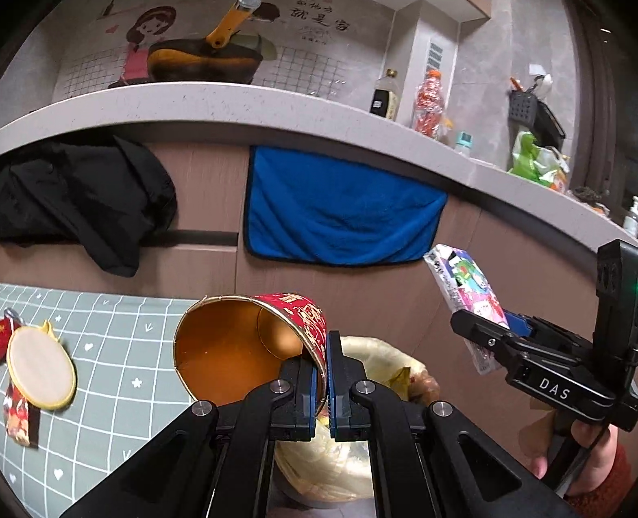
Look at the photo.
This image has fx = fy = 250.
[INFO] the spot at pixel (234, 182) camera range: 322mm.
[INFO] the red paper cup at (245, 346) distance to camera: 139mm.
[INFO] camera-to-spot at pixel (328, 126) distance: 301mm.
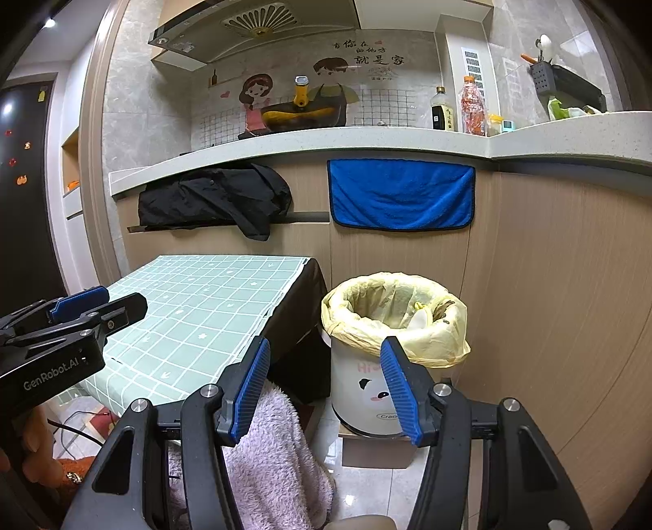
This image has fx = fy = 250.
[INFO] the pink fluffy towel at (269, 457) camera range: 268mm.
[INFO] the yellow bag at (440, 347) distance to camera: 343mm.
[INFO] camera-to-bin at (369, 391) distance: 391mm.
